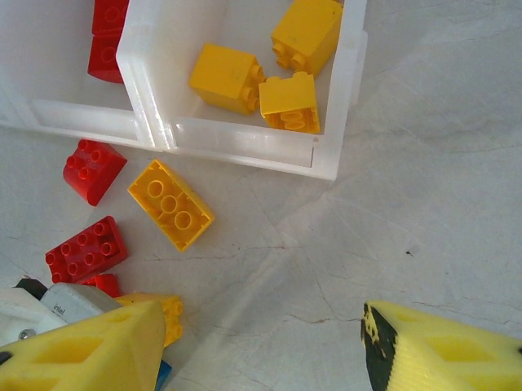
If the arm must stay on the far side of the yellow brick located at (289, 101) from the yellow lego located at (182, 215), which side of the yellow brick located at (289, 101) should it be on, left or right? right
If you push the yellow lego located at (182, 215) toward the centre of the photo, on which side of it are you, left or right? left
